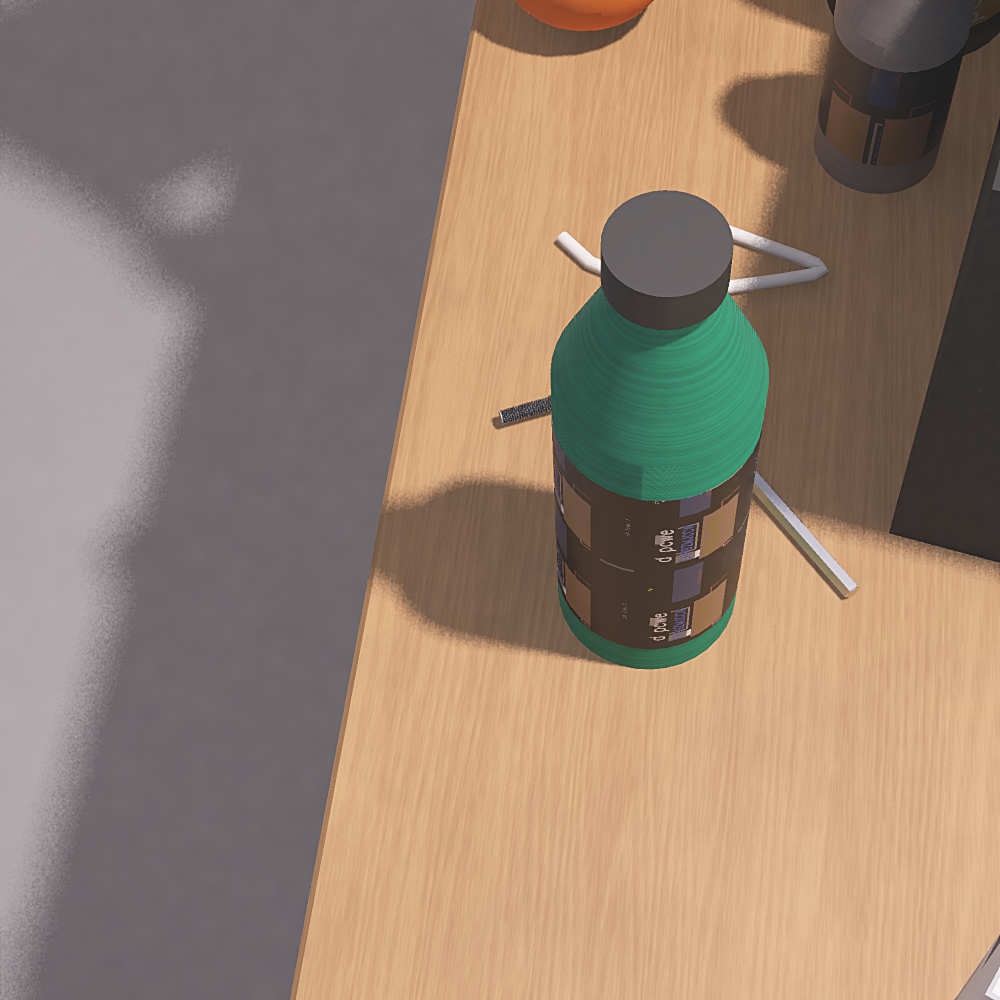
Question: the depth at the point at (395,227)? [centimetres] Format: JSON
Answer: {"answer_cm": 160.5}

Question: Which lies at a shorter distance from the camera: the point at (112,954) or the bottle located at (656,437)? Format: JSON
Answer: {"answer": "bottle located at (656,437)"}

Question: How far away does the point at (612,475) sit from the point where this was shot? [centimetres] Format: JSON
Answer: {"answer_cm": 46.0}

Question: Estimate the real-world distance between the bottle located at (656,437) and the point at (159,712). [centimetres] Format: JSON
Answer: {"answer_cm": 100.8}

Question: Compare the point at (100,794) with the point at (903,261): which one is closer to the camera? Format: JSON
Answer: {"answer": "point at (903,261)"}

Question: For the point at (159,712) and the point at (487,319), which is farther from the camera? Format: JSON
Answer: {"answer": "point at (159,712)"}

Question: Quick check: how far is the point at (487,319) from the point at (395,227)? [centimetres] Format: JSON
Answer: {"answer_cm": 100.3}

